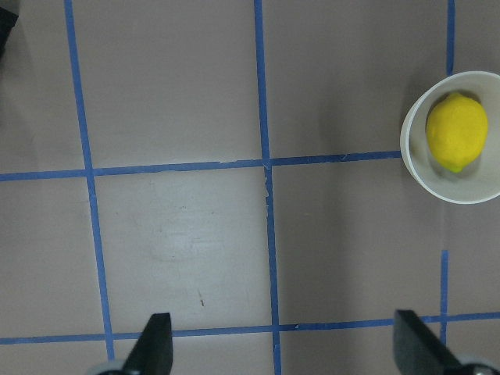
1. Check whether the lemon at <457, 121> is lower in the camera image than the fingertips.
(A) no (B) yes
A
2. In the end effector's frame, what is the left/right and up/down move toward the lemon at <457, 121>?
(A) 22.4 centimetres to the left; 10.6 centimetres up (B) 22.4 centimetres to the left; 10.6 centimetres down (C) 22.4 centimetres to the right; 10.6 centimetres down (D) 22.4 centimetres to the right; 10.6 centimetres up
D
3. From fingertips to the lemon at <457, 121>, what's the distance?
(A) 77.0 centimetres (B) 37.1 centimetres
B
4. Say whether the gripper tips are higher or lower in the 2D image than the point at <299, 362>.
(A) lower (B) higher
B
